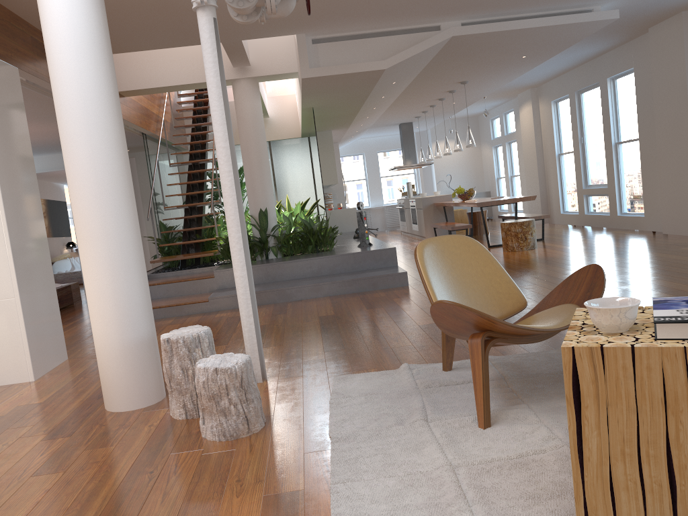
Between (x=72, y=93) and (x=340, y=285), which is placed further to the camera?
(x=340, y=285)

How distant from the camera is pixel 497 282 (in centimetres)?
304

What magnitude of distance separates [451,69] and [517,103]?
5.53 m

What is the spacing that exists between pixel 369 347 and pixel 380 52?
11.9 feet

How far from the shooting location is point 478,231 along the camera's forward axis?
11306mm

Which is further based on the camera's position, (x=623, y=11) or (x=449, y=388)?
(x=623, y=11)

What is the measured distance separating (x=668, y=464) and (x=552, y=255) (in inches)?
234

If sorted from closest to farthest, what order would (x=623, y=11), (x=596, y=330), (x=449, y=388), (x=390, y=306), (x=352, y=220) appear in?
(x=596, y=330) < (x=449, y=388) < (x=390, y=306) < (x=623, y=11) < (x=352, y=220)

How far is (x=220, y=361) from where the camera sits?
106 inches

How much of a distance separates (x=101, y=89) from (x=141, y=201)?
8907 mm

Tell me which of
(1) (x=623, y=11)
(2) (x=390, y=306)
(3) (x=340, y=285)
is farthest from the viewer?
(1) (x=623, y=11)

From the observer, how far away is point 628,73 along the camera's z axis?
8.77 meters

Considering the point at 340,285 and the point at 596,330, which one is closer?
the point at 596,330

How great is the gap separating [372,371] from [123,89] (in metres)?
5.31

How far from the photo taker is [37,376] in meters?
4.20

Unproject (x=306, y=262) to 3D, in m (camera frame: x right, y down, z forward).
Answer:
(-0.43, 0.05, 6.80)

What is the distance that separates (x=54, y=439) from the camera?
291 centimetres

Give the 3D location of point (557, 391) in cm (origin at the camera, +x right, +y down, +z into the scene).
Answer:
(97, 61, 271)

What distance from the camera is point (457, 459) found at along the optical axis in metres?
2.13

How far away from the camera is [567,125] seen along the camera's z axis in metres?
11.0

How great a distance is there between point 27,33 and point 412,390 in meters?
4.18

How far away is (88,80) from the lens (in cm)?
306

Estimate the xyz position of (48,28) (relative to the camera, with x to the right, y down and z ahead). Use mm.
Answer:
(-1511, -1172, 3043)
